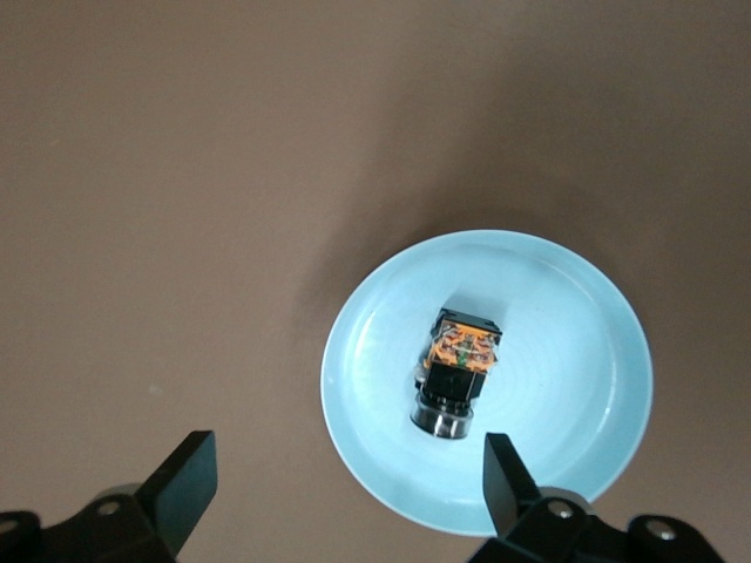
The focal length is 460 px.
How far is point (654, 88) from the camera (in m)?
0.24
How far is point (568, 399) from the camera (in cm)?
27.0
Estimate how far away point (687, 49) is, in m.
0.23
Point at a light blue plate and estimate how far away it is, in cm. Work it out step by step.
Location: (567, 389)
Edges: (330, 431), (640, 326)
Size in pixels = √((640 - 330)² + (431 - 326)²) = 327 px
Actual size ≈ 18.5 cm
Depth = focal length · actual size / size in pixels = 460 · 18.5 / 327 = 26.0 cm
